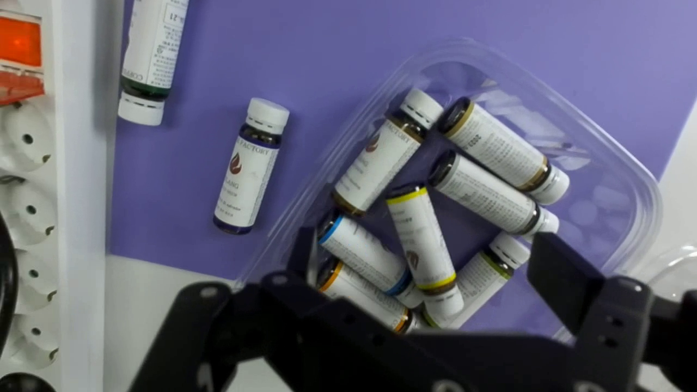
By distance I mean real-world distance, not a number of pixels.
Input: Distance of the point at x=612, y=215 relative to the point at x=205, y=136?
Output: 10.0 inches.
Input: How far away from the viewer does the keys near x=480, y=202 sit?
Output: No keys in this image.
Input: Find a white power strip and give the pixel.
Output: x=82, y=218
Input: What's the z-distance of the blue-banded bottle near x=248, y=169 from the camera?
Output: 8.7 inches.
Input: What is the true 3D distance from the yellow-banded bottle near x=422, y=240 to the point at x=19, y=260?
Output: 9.2 inches.
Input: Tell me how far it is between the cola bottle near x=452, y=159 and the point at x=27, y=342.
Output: No cola bottle visible.
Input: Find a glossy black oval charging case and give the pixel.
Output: Not visible.
